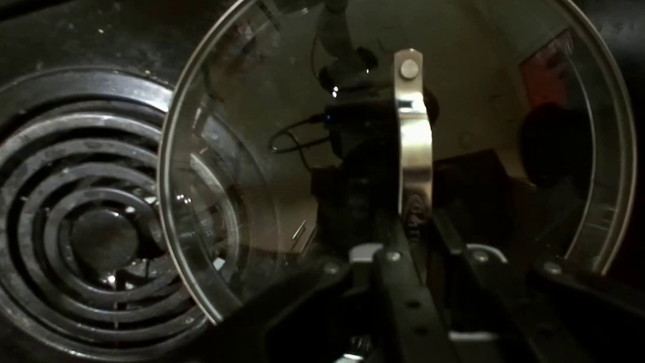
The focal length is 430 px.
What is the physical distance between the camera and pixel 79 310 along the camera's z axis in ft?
0.805

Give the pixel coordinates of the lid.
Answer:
(494, 65)

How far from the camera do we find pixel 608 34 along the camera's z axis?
241 millimetres

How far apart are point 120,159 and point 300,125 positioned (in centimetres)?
9.7

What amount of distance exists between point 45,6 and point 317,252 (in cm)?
17.7

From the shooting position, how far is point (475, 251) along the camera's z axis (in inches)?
5.05

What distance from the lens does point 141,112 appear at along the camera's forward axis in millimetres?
226

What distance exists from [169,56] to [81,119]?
5.4 cm

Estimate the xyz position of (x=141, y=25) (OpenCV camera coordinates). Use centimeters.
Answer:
(-8.9, -7.7, 21.6)

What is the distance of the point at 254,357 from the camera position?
0.088m

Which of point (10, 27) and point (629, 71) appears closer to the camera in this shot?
point (10, 27)

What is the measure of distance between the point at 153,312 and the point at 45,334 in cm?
6.1

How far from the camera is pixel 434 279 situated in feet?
0.493

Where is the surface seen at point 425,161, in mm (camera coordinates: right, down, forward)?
(37, -7, 156)

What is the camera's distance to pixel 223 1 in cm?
21.5

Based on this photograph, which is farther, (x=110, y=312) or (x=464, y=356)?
(x=110, y=312)

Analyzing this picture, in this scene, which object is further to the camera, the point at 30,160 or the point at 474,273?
the point at 30,160

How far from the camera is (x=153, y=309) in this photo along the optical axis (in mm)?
254
